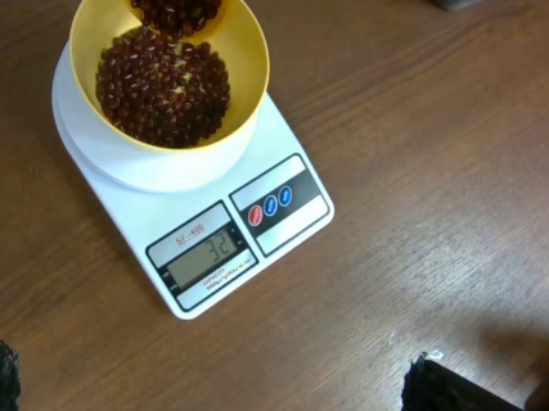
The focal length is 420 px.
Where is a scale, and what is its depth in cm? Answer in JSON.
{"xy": [301, 153], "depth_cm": 33.0}
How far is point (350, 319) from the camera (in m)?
0.346
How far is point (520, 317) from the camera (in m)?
0.382
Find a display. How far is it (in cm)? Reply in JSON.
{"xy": [206, 257], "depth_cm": 30.7}
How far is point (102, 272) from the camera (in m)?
0.308
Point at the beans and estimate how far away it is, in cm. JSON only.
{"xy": [162, 84], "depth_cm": 28.1}
